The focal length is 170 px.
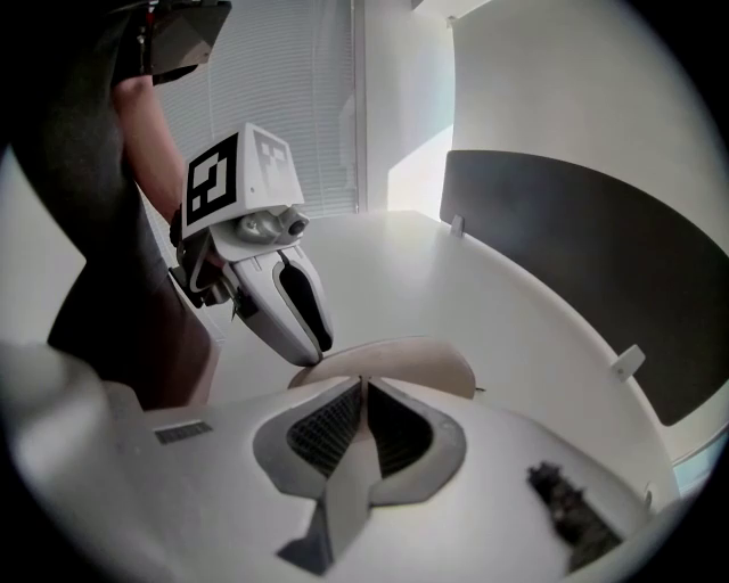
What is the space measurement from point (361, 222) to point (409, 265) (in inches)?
13.48

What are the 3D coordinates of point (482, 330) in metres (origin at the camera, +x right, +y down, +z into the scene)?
(0.165, 0.058, 0.215)

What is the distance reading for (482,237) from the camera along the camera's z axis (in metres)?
0.406

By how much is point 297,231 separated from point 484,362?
0.831 feet

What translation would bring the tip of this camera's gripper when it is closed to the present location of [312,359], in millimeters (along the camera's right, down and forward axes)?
(-35, 1, 18)

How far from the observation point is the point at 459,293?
28.0 centimetres

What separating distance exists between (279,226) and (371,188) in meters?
0.683

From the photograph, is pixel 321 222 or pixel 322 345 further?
pixel 321 222

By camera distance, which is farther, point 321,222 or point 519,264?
point 321,222

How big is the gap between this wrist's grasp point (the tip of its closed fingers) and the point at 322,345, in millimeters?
66

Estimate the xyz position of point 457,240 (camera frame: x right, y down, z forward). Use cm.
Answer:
(26.6, -14.5, 46.0)

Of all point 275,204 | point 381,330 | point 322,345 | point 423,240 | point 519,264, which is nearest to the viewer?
point 275,204

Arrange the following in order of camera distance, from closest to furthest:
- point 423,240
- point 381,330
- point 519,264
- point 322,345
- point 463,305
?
point 322,345, point 381,330, point 463,305, point 519,264, point 423,240

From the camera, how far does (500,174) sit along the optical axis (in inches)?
11.49

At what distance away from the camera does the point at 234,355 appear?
0.183 metres

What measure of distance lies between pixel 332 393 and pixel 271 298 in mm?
76

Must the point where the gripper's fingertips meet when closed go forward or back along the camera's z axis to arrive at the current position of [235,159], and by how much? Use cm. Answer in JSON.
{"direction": "back", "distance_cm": 3.4}

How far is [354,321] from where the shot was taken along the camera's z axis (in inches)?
9.35

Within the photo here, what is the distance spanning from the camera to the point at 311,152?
55.9 centimetres

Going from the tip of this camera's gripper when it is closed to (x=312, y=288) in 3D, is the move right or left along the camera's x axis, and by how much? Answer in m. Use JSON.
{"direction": "left", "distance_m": 0.047}

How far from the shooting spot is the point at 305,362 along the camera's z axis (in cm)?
12.5

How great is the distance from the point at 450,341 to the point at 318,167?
757mm

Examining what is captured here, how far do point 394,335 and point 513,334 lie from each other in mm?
179

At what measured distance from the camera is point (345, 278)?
32.4 centimetres

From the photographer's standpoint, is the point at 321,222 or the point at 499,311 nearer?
the point at 499,311

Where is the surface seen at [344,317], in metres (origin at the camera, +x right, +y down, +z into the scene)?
(-0.032, 0.039, 0.244)

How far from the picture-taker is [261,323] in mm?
112
